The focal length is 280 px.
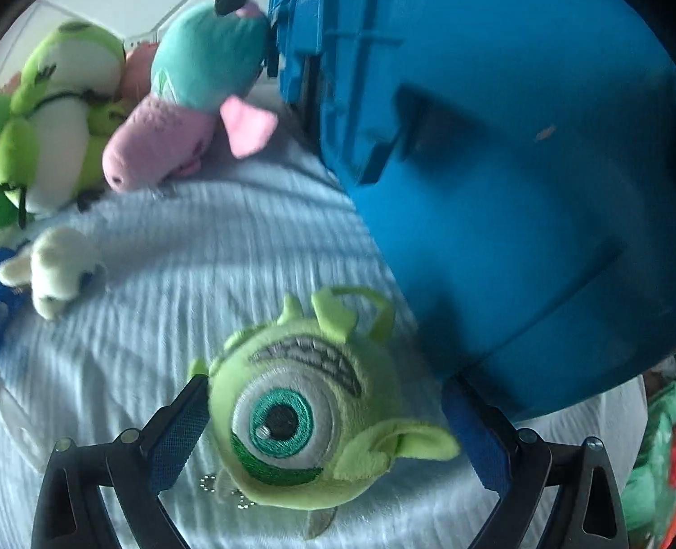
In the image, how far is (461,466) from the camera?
0.096 m

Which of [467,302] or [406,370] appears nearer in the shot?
[467,302]

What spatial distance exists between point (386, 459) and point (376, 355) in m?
0.031

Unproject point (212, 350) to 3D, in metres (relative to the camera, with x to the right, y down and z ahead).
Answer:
(-0.060, 0.036, 0.120)

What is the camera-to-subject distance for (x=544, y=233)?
0.201ft

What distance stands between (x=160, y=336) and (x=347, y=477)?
4.44 inches

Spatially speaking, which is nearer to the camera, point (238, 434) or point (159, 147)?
point (238, 434)

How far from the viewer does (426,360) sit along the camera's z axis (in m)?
0.137

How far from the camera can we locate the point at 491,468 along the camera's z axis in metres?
0.058

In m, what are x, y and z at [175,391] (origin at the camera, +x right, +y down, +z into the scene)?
(-0.074, 0.052, 0.102)

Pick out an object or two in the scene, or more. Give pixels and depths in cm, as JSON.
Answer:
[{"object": "blue crate", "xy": [514, 191], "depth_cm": 6.9}, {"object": "green one-eyed plush", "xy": [299, 415], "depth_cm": 6.6}, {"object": "white striped cloth", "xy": [227, 240], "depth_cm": 16.9}]

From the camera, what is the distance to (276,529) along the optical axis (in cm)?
6.8

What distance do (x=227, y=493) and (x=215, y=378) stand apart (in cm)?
4.8

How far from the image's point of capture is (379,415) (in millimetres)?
68

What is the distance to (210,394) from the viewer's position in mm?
84

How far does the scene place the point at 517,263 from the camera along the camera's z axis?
7.4 cm

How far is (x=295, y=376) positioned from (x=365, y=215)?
14.6cm

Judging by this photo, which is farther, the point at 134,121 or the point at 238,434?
the point at 134,121
